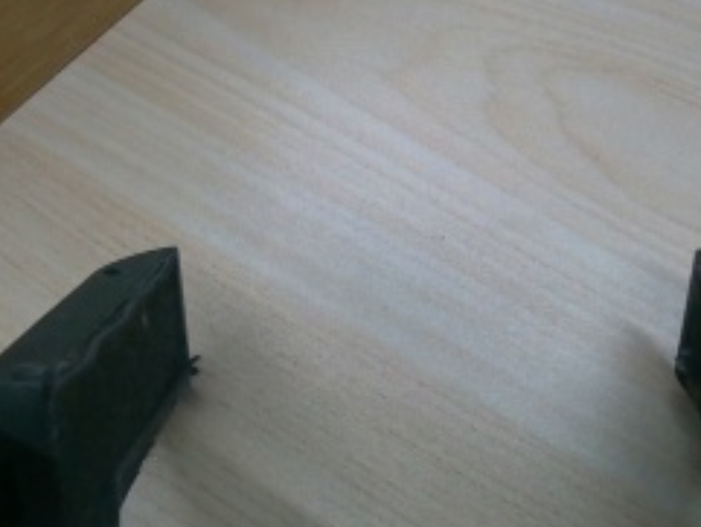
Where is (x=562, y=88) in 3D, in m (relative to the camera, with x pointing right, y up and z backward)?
(0.044, 0.036, -0.128)

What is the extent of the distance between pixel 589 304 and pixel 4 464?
85 millimetres

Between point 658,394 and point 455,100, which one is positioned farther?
point 455,100

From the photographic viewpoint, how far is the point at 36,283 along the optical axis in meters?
0.113

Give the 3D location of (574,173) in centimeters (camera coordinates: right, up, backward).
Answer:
(4.3, 1.7, -11.8)

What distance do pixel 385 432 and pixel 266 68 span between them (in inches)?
3.14

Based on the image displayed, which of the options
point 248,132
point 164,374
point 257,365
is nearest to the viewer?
point 164,374

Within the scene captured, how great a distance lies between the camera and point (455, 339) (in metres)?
0.104

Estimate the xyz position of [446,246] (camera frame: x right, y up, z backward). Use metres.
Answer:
(0.017, 0.003, -0.112)

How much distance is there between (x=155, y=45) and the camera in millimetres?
138

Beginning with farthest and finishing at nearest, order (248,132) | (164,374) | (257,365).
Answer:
(248,132), (257,365), (164,374)

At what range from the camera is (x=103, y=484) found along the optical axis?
0.068 m

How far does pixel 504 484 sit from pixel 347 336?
0.033 m

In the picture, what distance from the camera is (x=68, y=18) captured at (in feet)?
0.429

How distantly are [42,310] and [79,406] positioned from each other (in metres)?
0.054

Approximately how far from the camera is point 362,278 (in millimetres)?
111

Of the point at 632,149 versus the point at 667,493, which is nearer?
the point at 667,493

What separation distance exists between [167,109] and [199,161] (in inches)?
0.62

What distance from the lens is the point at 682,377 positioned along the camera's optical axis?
0.322ft

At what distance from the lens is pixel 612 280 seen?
0.106 metres

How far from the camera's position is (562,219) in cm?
11.3

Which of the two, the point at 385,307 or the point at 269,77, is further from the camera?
the point at 269,77

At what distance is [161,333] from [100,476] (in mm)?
20
